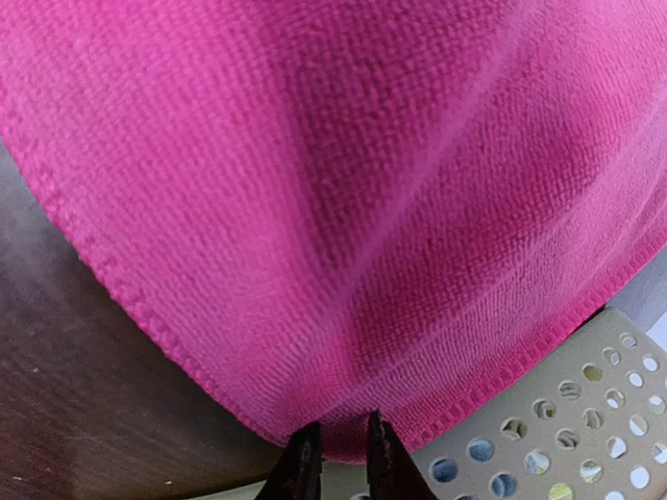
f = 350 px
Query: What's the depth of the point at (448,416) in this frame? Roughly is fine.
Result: approx. 10 cm
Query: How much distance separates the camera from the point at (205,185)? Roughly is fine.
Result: approx. 4 cm
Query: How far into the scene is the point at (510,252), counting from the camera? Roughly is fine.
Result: approx. 7 cm
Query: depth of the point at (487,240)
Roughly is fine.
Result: approx. 7 cm
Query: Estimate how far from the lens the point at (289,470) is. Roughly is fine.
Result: approx. 7 cm
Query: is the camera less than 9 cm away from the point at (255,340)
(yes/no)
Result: yes
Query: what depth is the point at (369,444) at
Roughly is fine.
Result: approx. 8 cm
